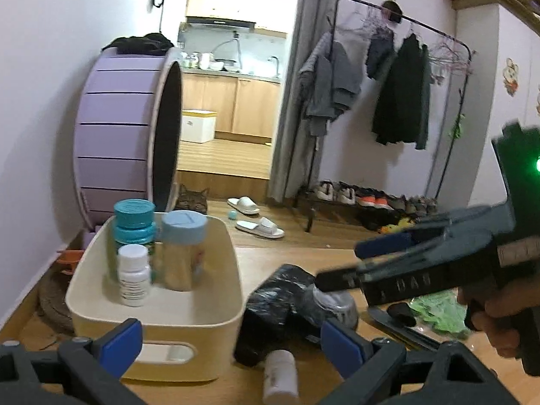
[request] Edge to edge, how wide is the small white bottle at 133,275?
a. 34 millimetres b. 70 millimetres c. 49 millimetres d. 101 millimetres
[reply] a
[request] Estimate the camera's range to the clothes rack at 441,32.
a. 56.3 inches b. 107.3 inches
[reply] a
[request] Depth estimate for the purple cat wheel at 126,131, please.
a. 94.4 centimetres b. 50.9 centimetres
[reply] a
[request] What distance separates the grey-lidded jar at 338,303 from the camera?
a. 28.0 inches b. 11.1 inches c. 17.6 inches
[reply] b
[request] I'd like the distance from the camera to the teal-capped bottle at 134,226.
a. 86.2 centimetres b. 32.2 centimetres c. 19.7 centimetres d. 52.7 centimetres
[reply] b
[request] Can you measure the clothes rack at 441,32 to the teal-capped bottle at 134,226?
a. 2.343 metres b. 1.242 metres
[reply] a
